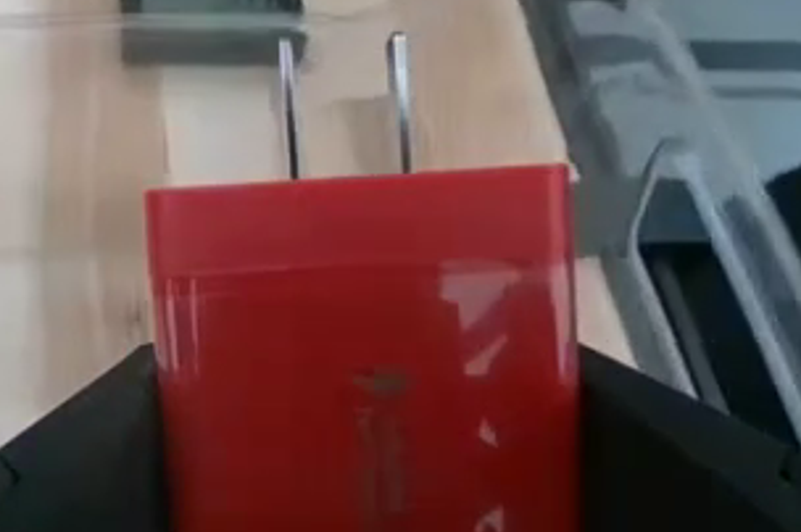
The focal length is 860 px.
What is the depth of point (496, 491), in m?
0.089
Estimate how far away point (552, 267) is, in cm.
9.0
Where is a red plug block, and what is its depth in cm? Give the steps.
Location: (367, 422)
Edges: (167, 446), (577, 421)
Span in the image = sqrt((577 - 167)**2 + (446 - 421)**2) = 411 px
Physical span ~ 4.3 cm
Depth = focal length * physical span / span in the image = 860 * 4.3 / 411 = 9.0 cm
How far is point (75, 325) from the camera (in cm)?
24.0
